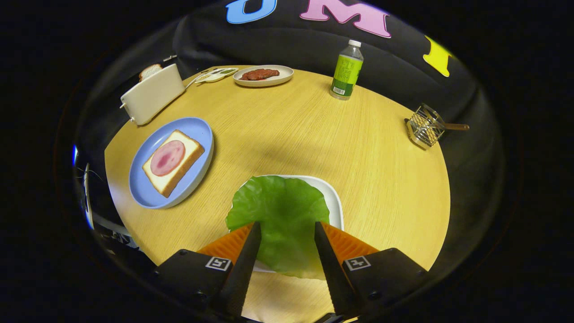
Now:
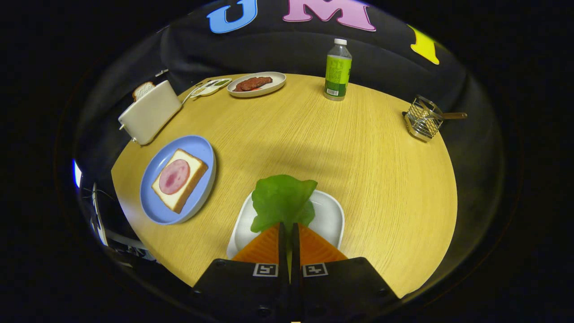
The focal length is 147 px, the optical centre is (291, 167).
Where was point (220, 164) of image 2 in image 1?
[217, 148]
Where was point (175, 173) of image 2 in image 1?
[169, 154]
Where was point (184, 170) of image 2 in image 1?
[178, 151]
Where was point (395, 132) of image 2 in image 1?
[396, 136]
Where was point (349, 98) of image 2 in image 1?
[354, 99]
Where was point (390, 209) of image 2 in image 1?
[387, 209]
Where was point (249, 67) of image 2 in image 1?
[257, 59]
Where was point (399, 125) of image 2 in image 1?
[401, 131]
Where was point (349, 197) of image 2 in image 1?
[348, 193]
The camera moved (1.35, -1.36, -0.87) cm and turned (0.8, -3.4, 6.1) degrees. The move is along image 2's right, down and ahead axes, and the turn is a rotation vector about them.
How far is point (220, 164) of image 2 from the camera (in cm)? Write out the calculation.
Match in image 1: (217, 148)
Lens distortion: too large to triangulate
Estimated depth ~ 25.5 cm
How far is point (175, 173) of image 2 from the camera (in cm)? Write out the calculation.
Match in image 1: (169, 154)
Lens distortion: too large to triangulate
Estimated depth ~ 20.5 cm
